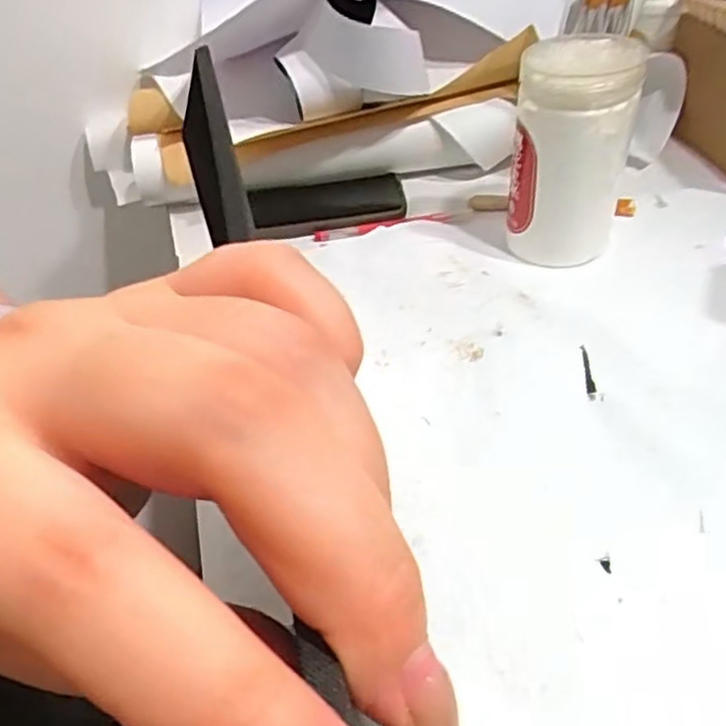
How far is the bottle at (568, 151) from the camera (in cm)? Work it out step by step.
Opposite edges: (583, 36), (562, 268)
Real size ~ 18.0 cm
Size in pixels = sqrt((583 - 562)**2 + (268 - 36)**2) = 233 px
Focal length ~ 700 px
Depth = focal length * real size / size in pixels = 700 * 18.0 / 233 = 54.1 cm
